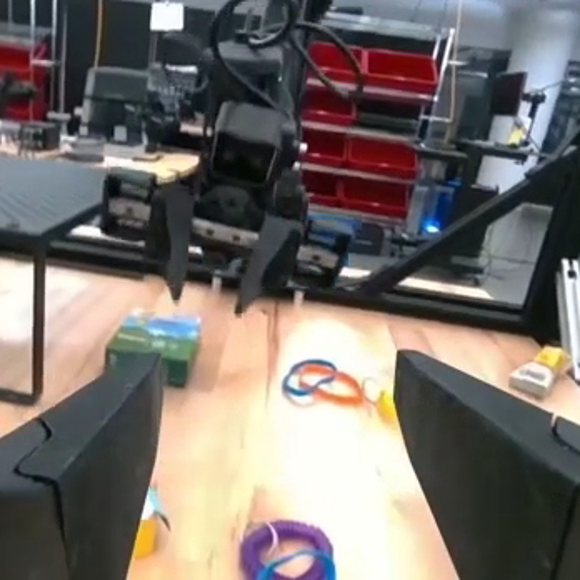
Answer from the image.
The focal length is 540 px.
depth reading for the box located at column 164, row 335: 0.485 m
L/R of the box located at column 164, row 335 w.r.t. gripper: Left
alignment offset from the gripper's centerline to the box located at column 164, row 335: Left: 0.073 m and down: 0.153 m
